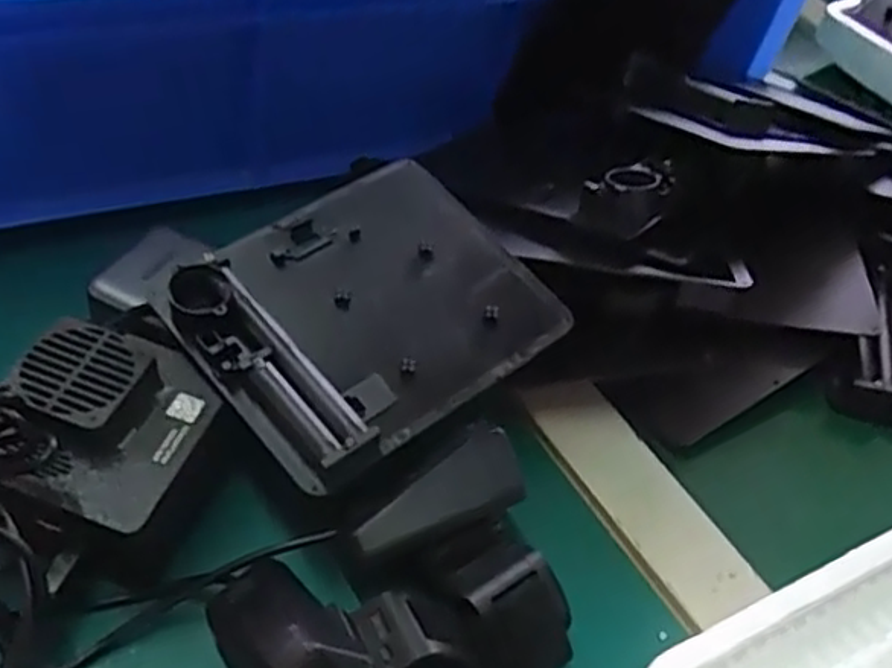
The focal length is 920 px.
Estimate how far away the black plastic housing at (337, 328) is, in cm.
35.9
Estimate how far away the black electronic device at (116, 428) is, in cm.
32.3
